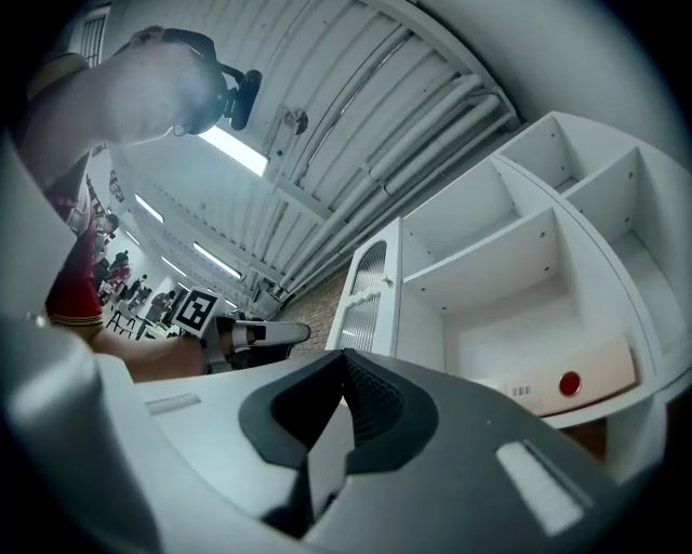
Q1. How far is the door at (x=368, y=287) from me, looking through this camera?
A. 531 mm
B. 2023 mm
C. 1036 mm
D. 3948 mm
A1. A

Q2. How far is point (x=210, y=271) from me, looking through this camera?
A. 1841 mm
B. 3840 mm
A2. B

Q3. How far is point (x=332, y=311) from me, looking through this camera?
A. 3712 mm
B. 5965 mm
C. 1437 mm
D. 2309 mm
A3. C

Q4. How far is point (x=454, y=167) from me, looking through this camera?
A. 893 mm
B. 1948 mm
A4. A

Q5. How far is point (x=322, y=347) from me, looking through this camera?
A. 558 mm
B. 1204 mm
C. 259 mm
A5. B

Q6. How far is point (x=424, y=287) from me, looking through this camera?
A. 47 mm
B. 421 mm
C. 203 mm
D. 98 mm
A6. B

